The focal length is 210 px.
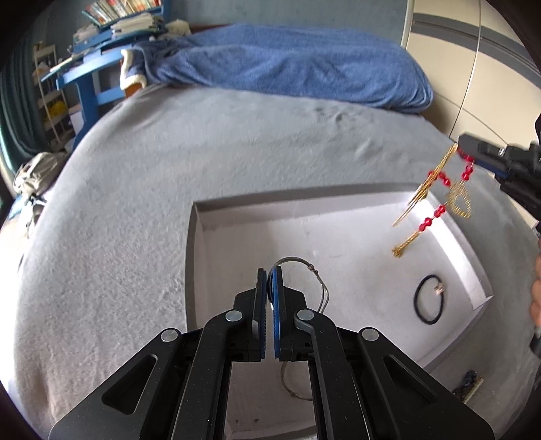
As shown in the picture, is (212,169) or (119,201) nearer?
(119,201)

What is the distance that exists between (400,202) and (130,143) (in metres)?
0.471

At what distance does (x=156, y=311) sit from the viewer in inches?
5.52

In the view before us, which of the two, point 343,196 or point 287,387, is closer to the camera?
point 287,387

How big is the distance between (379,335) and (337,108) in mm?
664

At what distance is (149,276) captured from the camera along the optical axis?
15.9 centimetres

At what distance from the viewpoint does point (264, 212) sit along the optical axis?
0.202 metres

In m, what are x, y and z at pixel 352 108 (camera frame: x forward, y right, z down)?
(0.613, 0.287, -0.408)

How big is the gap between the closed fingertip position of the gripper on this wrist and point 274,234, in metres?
0.076

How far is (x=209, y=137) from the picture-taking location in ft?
1.114

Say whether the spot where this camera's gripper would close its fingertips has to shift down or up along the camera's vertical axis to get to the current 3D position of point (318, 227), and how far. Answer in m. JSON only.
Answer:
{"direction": "up", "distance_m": 0.031}

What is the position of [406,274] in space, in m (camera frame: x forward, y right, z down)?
(0.178, 0.140, 0.052)

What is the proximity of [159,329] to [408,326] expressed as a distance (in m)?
0.212

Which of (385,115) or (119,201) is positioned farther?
(385,115)

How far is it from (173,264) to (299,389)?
0.146 metres

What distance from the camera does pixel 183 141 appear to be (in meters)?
0.324

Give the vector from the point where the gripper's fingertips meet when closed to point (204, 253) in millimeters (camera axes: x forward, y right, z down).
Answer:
(48, -59, -8)

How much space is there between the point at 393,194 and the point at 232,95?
21.80 inches

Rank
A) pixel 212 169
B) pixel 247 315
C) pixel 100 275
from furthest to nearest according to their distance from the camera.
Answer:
pixel 212 169, pixel 100 275, pixel 247 315

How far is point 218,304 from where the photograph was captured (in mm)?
150

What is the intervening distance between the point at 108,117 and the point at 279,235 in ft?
1.726

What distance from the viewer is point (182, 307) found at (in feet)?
0.480

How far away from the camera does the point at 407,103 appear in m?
0.653

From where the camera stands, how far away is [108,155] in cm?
27.6

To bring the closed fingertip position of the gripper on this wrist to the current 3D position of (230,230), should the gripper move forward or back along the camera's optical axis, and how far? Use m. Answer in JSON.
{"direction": "forward", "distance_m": 0.069}

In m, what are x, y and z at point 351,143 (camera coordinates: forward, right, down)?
(0.374, 0.162, -0.162)

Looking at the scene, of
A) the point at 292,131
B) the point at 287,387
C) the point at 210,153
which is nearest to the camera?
the point at 287,387
